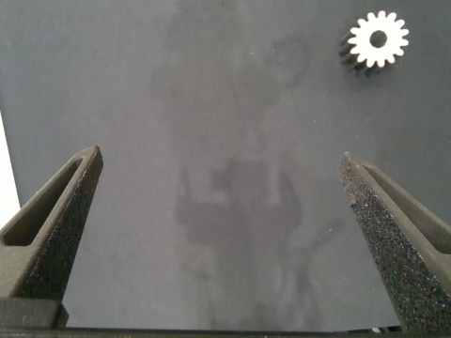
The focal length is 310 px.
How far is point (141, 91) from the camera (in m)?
0.340
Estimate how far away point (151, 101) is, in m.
0.340
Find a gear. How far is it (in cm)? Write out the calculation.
Position in the image: (374, 42)
Endpoints: (356, 27), (395, 58)
Span in the image = sqrt((395 - 356)^2 + (58 - 27)^2) = 50 px
True span: about 4.5 cm
Distance from the camera = focal length * true span / span in the image = 310 * 4.5 / 50 = 27.9 cm
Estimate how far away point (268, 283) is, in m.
0.333
